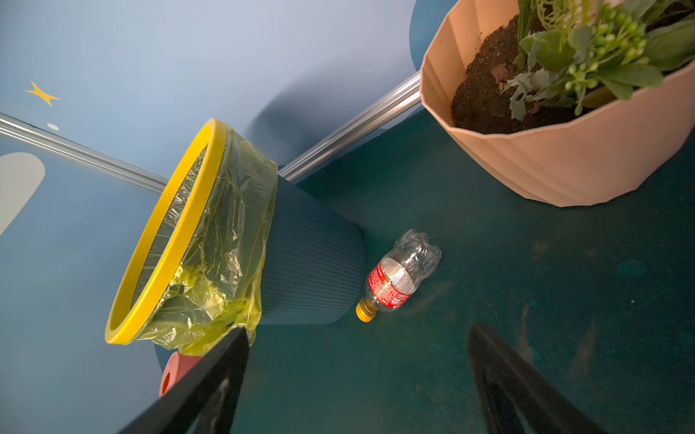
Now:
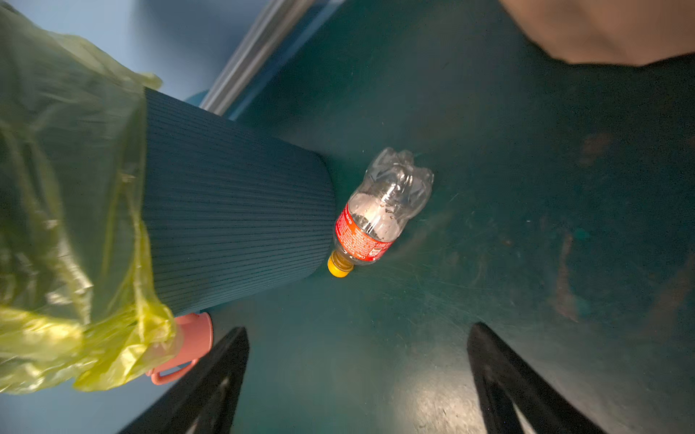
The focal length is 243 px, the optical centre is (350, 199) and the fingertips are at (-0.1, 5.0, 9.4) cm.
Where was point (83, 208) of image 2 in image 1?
[248, 232]
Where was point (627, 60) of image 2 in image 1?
[554, 202]
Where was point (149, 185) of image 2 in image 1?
[272, 226]
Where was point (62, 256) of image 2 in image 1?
[234, 255]
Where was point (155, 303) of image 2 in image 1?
[257, 299]
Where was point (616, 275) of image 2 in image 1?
[554, 333]
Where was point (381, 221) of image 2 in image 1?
[403, 277]
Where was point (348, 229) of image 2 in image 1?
[378, 279]
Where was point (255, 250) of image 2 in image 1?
[312, 283]
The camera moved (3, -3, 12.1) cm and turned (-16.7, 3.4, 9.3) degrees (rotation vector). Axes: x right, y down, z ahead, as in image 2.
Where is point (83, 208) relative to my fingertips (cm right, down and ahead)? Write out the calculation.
Match in image 1: (248, 232)
Lens distortion: small
Without the rotation = (248, 232) rotated by (16.7, -3.4, -9.3) degrees = (232, 179)
Parallax in x = 232 - 83 = 149 px
Pixels from centre = 232 - 350 = -118 px
Depth = (focal length × move right - pixels from centre × move ahead) / parallax = (243 × 3 - (-118) × 12.1) / 149 = (729 - (-1427.8)) / 149 = 2156.8 / 149 = 14.5 cm
Right of the camera = (x - centre x) × depth / focal length = (83 - 350) × 14.5 / 243 = -15.9 cm
Down from the camera = (y - centre y) × depth / focal length = (208 - 199) × 14.5 / 243 = 0.5 cm
From the fingertips = (right, down, depth) - fingertips = (-15.9, 0.5, 14.5) - (-0.1, 5.0, 9.4) = (-15.8, -4.5, 5.1) cm
If I closed now, would that point be between the fingertips? no
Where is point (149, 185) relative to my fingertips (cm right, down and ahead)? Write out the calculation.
Match in image 1: (272, 226)
Lens distortion: small
Without the rotation = (272, 226) rotated by (16.7, -3.4, -9.3) degrees = (255, 169)
Parallax in x = 255 - 149 = 106 px
Pixels from centre = 255 - 350 = -95 px
Depth = (focal length × move right - pixels from centre × move ahead) / parallax = (243 × 3 - (-95) × 12.1) / 106 = (729 - (-1149.5)) / 106 = 1878.5 / 106 = 17.7 cm
Right of the camera = (x - centre x) × depth / focal length = (149 - 350) × 17.7 / 243 = -14.6 cm
Down from the camera = (y - centre y) × depth / focal length = (185 - 199) × 17.7 / 243 = -1.0 cm
From the fingertips = (right, down, depth) - fingertips = (-14.6, -1.0, 17.7) - (-0.1, 5.0, 9.4) = (-14.5, -6.0, 8.3) cm
If I closed now, would that point be between the fingertips? no
